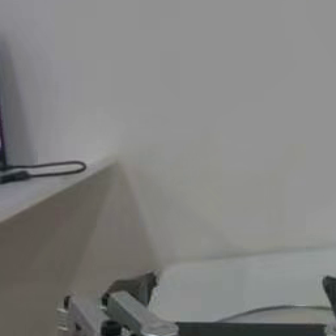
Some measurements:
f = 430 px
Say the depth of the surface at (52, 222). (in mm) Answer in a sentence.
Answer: The range from the camera to the surface at (52, 222) is 827 mm.
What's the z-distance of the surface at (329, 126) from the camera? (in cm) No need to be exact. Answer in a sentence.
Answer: The range from the camera to the surface at (329, 126) is 66 cm.
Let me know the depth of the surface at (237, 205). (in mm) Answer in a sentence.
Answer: From the lens, the surface at (237, 205) is about 725 mm away.
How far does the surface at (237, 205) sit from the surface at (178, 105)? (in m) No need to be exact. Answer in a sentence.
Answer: From the surface at (178, 105) to the surface at (237, 205) it is 0.20 m.
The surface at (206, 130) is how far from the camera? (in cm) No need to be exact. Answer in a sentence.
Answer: In this image, the depth of the surface at (206, 130) is roughly 72 cm.
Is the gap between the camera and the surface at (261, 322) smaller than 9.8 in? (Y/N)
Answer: N
